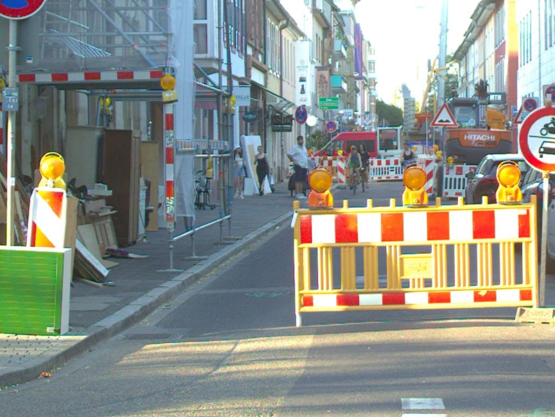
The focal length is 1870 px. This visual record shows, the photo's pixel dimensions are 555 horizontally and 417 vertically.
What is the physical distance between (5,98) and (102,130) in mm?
4773

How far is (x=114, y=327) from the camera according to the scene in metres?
16.5

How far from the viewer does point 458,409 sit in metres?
11.0

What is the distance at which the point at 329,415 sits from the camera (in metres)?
10.8

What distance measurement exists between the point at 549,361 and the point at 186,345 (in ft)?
10.9

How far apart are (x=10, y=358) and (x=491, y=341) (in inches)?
150

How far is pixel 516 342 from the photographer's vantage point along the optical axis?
584 inches

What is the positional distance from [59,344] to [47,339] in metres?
0.26

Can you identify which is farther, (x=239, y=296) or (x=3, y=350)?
(x=239, y=296)

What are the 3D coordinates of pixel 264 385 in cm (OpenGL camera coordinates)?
(-9, -115, -1236)

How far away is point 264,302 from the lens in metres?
19.7

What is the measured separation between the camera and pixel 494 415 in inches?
420

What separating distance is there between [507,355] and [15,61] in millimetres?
10595

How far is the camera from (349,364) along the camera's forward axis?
1367 centimetres

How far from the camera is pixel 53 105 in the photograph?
25.4m

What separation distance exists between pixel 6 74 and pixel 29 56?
3.19 ft

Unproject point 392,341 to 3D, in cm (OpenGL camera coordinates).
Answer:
(93, -107, -1514)

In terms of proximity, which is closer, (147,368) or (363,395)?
(363,395)

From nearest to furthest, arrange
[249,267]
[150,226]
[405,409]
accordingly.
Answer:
[405,409]
[249,267]
[150,226]

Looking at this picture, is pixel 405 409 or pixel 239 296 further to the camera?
pixel 239 296

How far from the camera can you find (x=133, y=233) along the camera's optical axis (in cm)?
2810

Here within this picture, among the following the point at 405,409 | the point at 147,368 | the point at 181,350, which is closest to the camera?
the point at 405,409

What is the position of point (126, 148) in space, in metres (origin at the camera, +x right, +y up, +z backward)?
(-2.26, 0.89, -28.21)
